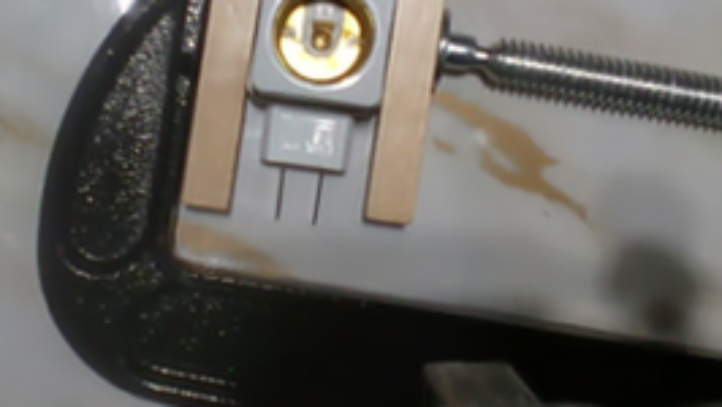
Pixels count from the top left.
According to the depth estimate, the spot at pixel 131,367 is 38.3 cm from the camera.
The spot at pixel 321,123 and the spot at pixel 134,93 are 5.9 cm apart.
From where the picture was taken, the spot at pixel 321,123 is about 37.8 cm away.
